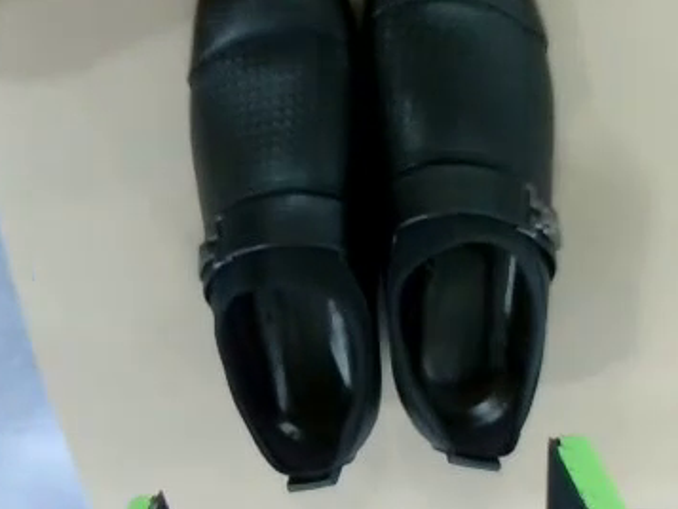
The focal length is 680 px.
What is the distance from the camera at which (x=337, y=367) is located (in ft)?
0.992

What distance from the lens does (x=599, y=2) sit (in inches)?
12.41

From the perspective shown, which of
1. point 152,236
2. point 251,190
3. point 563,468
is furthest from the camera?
point 152,236

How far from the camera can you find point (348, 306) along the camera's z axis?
28.1 cm

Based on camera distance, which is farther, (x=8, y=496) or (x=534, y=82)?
(x=8, y=496)

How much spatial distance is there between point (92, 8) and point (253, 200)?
151mm

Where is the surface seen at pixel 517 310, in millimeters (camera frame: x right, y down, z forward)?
(79, 24, 294)

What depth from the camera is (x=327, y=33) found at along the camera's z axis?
29.6cm

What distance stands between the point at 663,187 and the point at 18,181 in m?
0.362

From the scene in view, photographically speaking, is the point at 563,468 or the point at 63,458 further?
the point at 63,458

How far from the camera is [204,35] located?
30.7cm

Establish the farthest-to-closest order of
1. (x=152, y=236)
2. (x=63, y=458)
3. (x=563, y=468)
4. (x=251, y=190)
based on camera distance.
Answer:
1. (x=63, y=458)
2. (x=152, y=236)
3. (x=251, y=190)
4. (x=563, y=468)

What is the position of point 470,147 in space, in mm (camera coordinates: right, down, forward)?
(54, -45, 278)

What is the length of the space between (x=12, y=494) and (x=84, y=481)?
1.352 metres

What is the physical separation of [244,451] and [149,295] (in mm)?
116

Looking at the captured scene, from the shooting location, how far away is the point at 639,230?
1.152 ft

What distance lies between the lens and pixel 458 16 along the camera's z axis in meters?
0.286

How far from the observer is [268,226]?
0.920 feet

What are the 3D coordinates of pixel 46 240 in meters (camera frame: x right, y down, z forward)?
(-0.171, -0.010, 0.378)

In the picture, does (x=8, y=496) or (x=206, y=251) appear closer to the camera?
(x=206, y=251)

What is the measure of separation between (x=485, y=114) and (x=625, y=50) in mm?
103

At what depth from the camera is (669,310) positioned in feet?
1.195

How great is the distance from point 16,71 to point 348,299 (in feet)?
0.758
